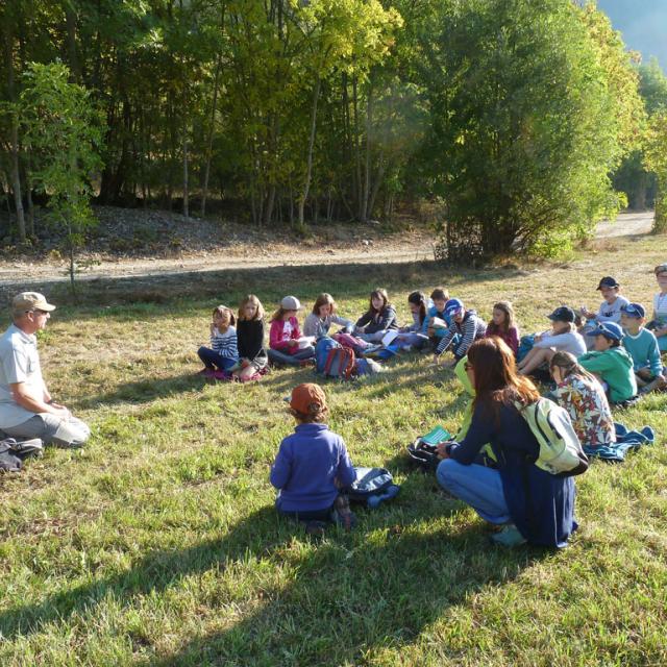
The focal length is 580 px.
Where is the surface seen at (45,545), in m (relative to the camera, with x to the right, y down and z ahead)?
(-1.91, 1.41, 3.83)

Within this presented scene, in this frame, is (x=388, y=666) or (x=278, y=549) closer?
(x=388, y=666)

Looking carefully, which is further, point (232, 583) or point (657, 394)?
point (657, 394)

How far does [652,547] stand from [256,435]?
347cm

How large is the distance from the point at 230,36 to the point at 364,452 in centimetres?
2114

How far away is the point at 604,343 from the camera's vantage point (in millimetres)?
6000

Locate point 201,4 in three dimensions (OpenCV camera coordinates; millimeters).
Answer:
(-4798, -11965, 21031)

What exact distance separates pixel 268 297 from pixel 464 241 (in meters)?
8.29

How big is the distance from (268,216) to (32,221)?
10.2 metres

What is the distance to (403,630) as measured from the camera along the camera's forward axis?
300 centimetres

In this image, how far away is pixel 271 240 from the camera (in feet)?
78.3

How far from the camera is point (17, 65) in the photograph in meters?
19.4

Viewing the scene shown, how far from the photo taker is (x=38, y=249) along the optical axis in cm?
1775

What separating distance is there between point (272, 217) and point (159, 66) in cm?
827

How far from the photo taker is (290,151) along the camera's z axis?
2544 cm

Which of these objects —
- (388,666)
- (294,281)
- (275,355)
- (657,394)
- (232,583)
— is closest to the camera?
(388,666)

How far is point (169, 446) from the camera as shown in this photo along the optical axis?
18.2ft

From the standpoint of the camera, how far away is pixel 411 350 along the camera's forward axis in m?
8.88

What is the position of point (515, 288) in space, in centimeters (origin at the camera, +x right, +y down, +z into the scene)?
(469, -117, 1491)

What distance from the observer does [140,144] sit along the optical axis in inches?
953

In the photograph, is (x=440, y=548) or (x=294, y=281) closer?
(x=440, y=548)

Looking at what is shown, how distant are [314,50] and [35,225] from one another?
38.3ft

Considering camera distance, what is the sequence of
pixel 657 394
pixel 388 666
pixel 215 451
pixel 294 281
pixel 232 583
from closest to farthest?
pixel 388 666 < pixel 232 583 < pixel 215 451 < pixel 657 394 < pixel 294 281
